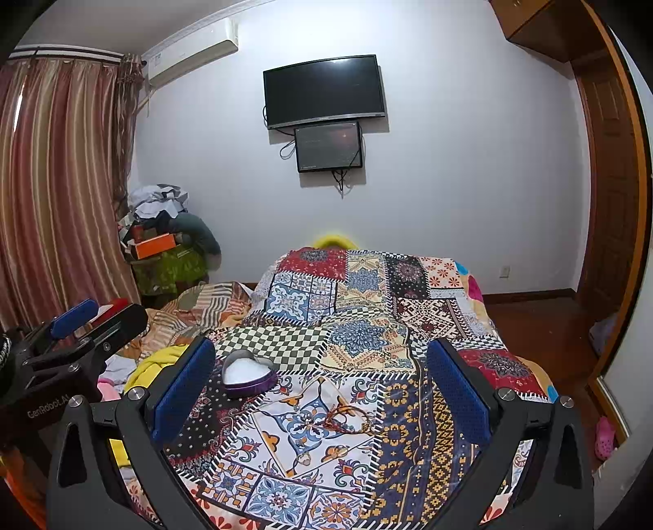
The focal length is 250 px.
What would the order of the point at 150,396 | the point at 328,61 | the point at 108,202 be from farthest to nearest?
the point at 108,202
the point at 328,61
the point at 150,396

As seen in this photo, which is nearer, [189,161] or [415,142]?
[415,142]

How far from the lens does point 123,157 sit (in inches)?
58.90

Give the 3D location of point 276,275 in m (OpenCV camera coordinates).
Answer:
(-0.142, 0.020, 0.843)

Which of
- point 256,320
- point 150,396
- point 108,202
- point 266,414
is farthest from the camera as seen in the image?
point 108,202

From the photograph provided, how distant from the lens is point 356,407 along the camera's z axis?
34.1 centimetres

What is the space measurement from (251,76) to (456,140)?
1414 mm

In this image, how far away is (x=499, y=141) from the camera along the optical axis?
1.162 m

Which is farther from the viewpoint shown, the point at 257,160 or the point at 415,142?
the point at 257,160

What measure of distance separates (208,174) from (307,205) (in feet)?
2.554

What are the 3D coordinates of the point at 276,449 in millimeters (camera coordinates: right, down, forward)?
(-56, 246, 277)

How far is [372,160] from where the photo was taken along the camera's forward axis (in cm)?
140.3

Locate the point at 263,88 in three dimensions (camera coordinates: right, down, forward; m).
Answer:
(-0.368, -1.211, 1.336)

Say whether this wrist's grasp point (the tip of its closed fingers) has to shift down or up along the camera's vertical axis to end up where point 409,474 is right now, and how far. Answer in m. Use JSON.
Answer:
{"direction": "down", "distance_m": 0.188}

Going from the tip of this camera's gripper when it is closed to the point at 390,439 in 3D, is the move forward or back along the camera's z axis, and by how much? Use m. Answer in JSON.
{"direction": "forward", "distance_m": 0.157}

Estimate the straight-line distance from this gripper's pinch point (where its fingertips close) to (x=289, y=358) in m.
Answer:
0.351

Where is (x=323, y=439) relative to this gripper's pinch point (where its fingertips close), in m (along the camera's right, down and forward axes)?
(0.007, 0.198, 0.162)

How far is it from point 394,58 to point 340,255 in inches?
52.59

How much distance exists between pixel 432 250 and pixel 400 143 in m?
0.712

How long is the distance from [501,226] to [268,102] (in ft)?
5.682

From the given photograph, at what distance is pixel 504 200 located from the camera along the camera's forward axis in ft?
4.255

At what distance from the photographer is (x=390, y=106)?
1.252 meters

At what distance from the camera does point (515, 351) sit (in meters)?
1.083

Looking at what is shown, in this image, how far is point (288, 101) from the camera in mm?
1297

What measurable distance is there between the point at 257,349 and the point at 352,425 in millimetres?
252

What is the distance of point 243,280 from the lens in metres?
1.890

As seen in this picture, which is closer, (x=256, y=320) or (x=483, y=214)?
(x=256, y=320)
